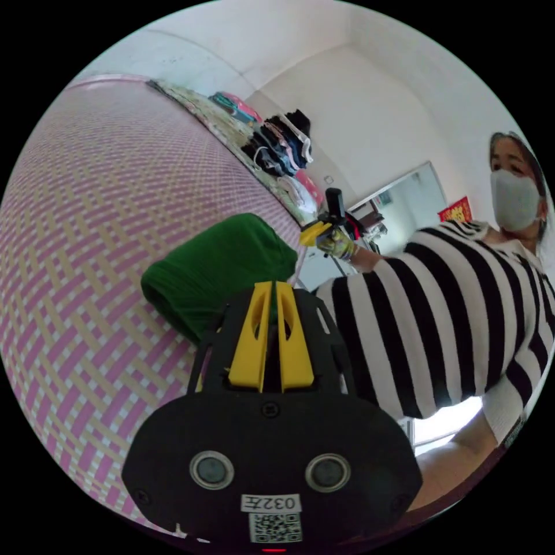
Guess how far the point at (228, 161) is from the lens. No need to be exact.
Answer: Approximately 22 in
Work out whether the point at (325, 143) or the point at (179, 182) is the more distant one.
Answer: The point at (325, 143)
Range to the point at (267, 162)? No need to be exact.
Answer: Approximately 27 in
